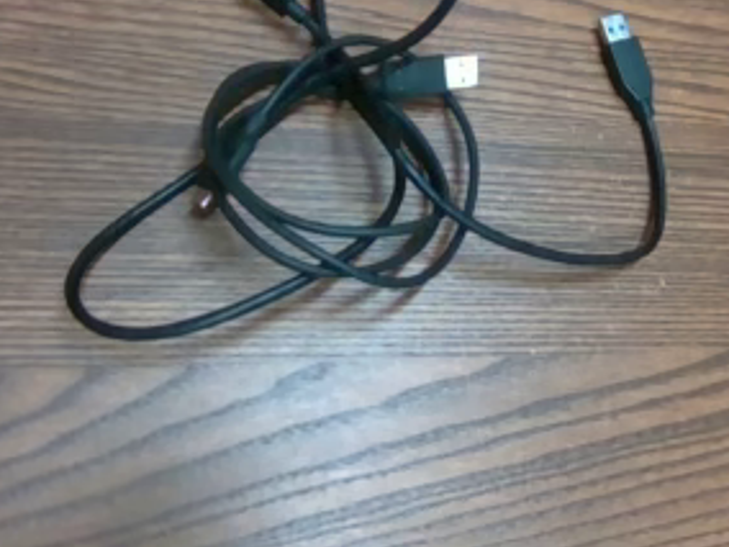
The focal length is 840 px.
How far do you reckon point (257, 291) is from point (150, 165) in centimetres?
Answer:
6.0 centimeters
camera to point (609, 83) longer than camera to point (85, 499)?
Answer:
Yes
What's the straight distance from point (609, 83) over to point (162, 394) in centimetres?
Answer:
23.0 centimeters
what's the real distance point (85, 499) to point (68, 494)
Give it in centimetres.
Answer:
0.6 centimeters
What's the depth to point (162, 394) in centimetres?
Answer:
30.6 centimeters
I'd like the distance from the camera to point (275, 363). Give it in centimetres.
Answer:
31.5 centimeters
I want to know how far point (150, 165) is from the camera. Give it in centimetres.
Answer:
32.6 centimeters
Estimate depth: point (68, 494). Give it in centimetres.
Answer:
29.3 centimeters
